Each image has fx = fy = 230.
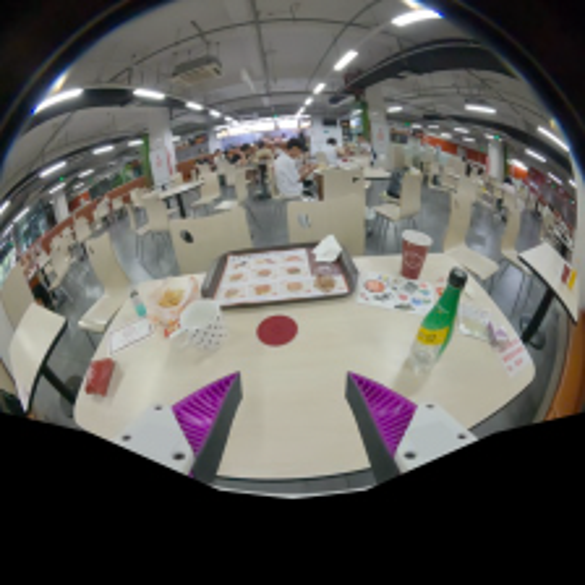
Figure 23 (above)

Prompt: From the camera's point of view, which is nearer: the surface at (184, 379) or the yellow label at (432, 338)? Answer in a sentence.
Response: From the camera's viewpoint, the closer of the surface at (184, 379) and the yellow label at (432, 338) is the yellow label at (432, 338).

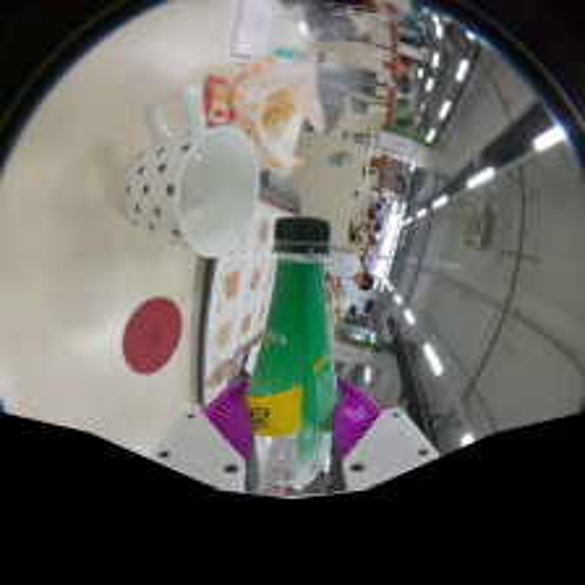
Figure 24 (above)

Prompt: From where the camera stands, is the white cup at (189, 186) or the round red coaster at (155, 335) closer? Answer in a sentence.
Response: In the depth comparison of the white cup at (189, 186) and the round red coaster at (155, 335), the closer one is the white cup.

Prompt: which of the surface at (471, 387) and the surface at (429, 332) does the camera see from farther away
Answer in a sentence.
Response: Between the surface at (429, 332) and the surface at (471, 387), the one that lies farther from the camera is the surface at (429, 332).

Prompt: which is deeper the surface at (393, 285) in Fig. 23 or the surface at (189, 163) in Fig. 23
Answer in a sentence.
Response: Between the surface at (189, 163) in Fig. 23 and the surface at (393, 285) in Fig. 23, the one that lies farther from the camera is the surface at (189, 163) in Fig. 23.

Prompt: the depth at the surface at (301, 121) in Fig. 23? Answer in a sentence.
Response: The estimated depth of the surface at (301, 121) in Fig. 23 from the camera is 600.0 centimeters.

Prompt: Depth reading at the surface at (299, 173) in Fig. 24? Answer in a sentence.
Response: The surface at (299, 173) in Fig. 24 lies at roughly 61.0 centimeters from the camera.

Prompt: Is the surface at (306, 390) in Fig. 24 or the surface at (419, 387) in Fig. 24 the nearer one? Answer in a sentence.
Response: Checking the surface at (306, 390) in Fig. 24 against the surface at (419, 387) in Fig. 24, the one with less depth is the surface at (306, 390) in Fig. 24.

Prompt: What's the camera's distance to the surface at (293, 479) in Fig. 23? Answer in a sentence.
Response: The surface at (293, 479) in Fig. 23 appears at a camera distance of 24.8 centimeters.

